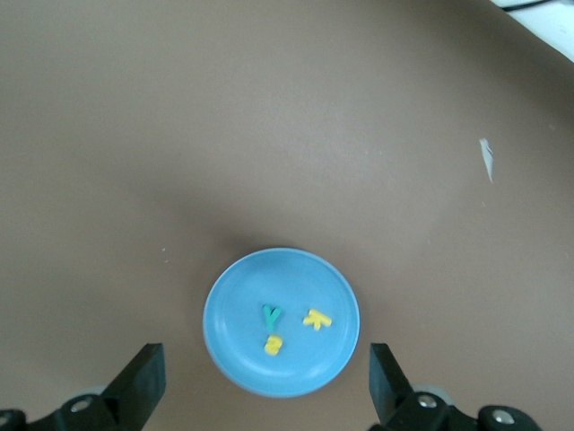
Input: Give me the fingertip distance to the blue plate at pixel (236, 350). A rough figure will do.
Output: The blue plate at pixel (236, 350) is 32 centimetres away.
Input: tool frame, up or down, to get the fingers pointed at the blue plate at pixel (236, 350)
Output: In the gripper's frame, the vertical direction toward the blue plate at pixel (236, 350) is down.
